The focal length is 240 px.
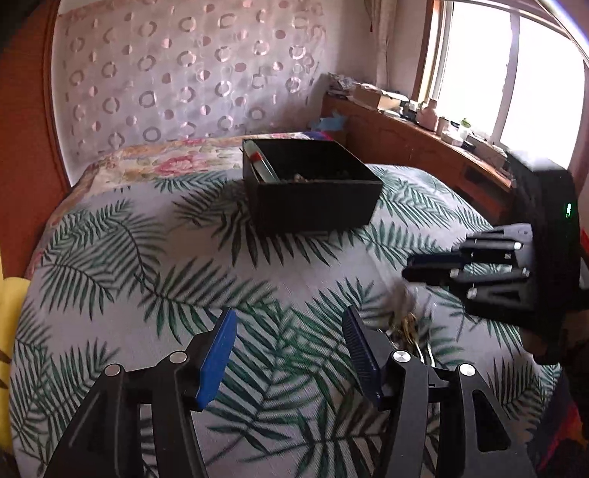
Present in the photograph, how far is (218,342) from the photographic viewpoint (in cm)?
8.5

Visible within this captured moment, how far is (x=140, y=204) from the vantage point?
244 millimetres

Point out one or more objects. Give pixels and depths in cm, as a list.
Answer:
- patterned curtain (183, 76): 138.7 cm

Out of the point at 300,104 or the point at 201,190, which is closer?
the point at 201,190

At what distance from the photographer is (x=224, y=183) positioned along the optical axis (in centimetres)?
29.4

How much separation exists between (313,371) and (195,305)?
0.095 metres

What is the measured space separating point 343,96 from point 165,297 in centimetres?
222.4

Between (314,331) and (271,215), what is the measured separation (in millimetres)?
106

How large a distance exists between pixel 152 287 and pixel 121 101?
2.022 meters

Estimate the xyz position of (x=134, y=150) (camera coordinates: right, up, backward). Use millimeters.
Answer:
(-894, 512, -1031)

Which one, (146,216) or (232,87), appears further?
(232,87)

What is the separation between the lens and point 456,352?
0.144 m

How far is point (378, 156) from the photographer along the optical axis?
161.0 centimetres

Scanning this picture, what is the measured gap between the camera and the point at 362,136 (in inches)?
66.78

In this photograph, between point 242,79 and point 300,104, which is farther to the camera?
point 300,104

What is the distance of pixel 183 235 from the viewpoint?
0.212m

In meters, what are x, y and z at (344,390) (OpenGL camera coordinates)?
(0.031, -0.094, -0.123)

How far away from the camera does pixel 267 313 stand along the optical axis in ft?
0.528
